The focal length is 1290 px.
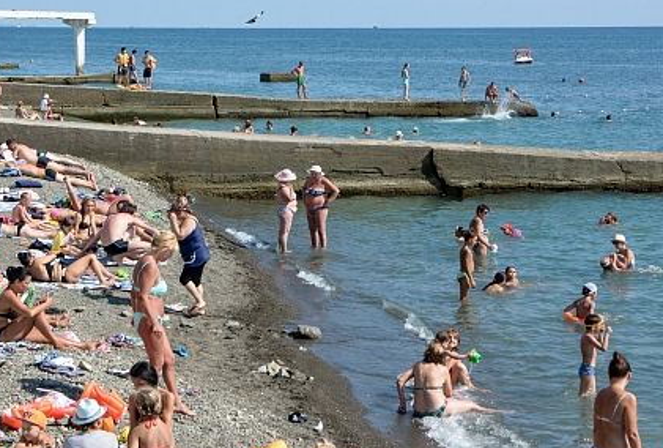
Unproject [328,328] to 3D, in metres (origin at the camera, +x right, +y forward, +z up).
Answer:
(-0.04, 16.68, -1.35)

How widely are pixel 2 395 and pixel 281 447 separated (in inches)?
93.0

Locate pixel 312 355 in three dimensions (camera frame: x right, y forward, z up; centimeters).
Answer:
(-22, 1504, -153)

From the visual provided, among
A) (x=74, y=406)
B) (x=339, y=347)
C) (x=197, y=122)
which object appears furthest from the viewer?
(x=197, y=122)

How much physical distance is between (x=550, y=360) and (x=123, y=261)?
5.98 m

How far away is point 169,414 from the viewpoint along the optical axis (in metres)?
9.52

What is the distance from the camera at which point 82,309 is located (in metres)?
14.9

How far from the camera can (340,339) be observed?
16097mm

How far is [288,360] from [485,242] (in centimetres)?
808

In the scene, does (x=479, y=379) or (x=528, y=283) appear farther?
(x=528, y=283)

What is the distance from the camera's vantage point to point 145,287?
11074 millimetres

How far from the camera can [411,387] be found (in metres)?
13.7

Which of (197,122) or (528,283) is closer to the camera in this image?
(528,283)

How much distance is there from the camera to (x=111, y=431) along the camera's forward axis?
943cm

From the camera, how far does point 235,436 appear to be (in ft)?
35.7

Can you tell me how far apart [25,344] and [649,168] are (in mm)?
20018

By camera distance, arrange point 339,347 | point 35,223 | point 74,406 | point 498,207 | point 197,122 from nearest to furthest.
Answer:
point 74,406, point 339,347, point 35,223, point 498,207, point 197,122

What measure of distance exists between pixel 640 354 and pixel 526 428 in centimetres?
380

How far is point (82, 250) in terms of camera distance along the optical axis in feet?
56.1

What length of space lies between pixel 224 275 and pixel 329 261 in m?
3.18

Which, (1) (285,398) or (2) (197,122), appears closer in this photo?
(1) (285,398)

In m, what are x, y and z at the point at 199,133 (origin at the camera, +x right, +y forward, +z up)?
(-2.94, 28.72, 2.01)

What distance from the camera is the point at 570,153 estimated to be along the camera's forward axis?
29.4 metres
